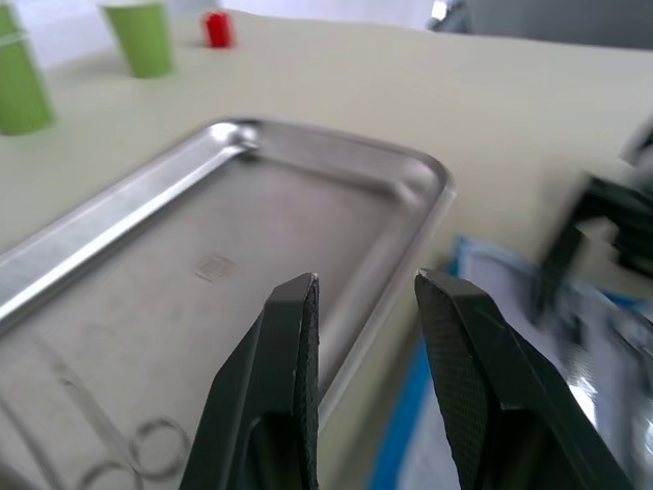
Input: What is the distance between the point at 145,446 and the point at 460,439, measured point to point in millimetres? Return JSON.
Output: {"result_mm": 157}
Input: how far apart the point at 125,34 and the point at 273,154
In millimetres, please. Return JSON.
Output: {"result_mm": 297}
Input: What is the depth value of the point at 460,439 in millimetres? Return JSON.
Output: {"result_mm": 73}
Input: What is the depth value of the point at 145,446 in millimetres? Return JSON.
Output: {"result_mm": 179}
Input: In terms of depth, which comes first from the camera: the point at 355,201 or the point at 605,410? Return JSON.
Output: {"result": "point at 605,410"}
